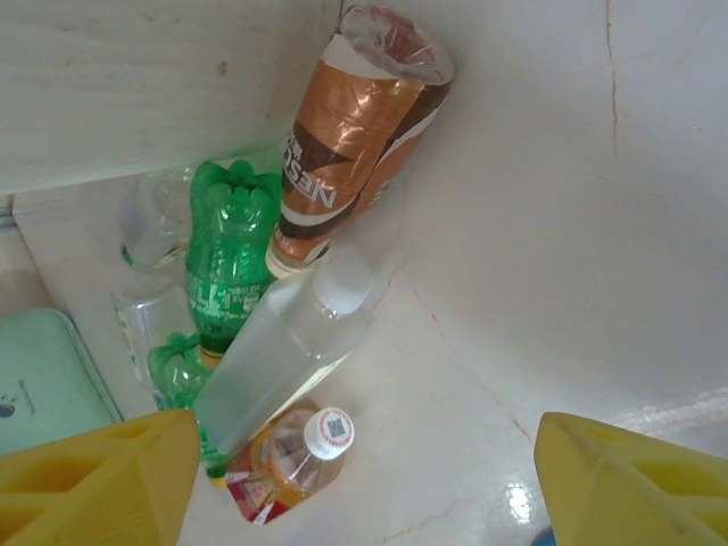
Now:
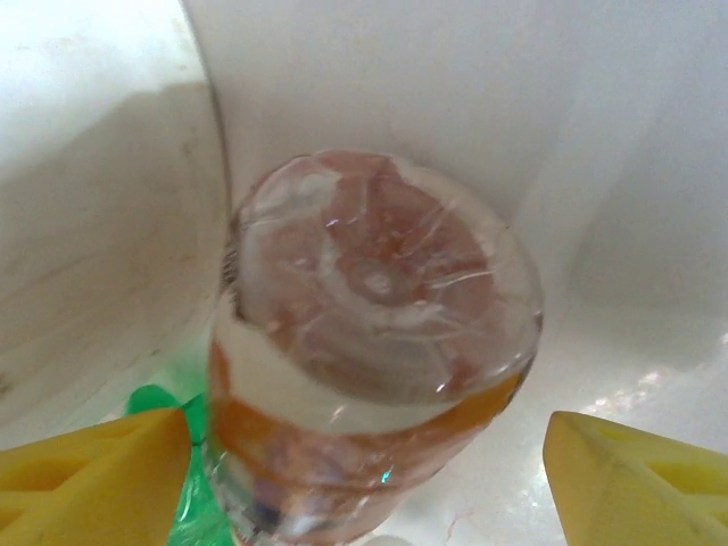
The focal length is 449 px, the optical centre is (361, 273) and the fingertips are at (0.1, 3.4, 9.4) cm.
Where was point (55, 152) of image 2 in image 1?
out of view
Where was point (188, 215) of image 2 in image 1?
[311, 42]
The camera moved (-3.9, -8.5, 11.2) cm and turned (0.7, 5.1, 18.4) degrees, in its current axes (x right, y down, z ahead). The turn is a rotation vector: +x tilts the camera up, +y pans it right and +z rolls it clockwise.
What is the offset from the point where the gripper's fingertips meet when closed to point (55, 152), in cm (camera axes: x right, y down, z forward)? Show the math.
Match in image 1: out of view, so can't triangulate
Estimated depth ≈ 8.5 cm
Right of the camera = (x - centre x) * depth / focal length = (55 - 361) * 8.5 / 449 = -5.8 cm
Down from the camera = (y - centre y) * depth / focal length = (152 - 273) * 8.5 / 449 = -2.3 cm
Offset = (right, down, depth) - fingertips = (-5.8, -2.3, 8.5) - (0.1, 3.4, 9.4) = (-5.9, -5.7, -0.9) cm
Is that point where the fingertips would close? no
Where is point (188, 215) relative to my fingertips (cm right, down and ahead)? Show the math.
Match in image 1: (311, 42)
Lens distortion: small
With the camera's turn undone = (311, 42) rotated by (-0.7, -5.1, -18.4) degrees = (200, 78)
Parallax in y = 78 - 215 = -137 px
Pixels from centre = 78 - 273 = -195 px
Depth = (focal length * move down - pixels from centre * move ahead) / parallax = (449 * (-8.5) - (-195) * 11.2) / (-137) = (-3816.5 - (-2184)) / (-137) = -1632.5 / (-137) = 11.9 cm
Right of the camera = (x - centre x) * depth / focal length = (188 - 361) * 11.9 / 449 = -4.6 cm
Down from the camera = (y - centre y) * depth / focal length = (215 - 273) * 11.9 / 449 = -1.5 cm
Offset = (right, down, depth) - fingertips = (-4.6, -1.5, 11.9) - (0.1, 3.4, 9.4) = (-4.7, -4.9, 2.5) cm
Is that point where the fingertips would close? no
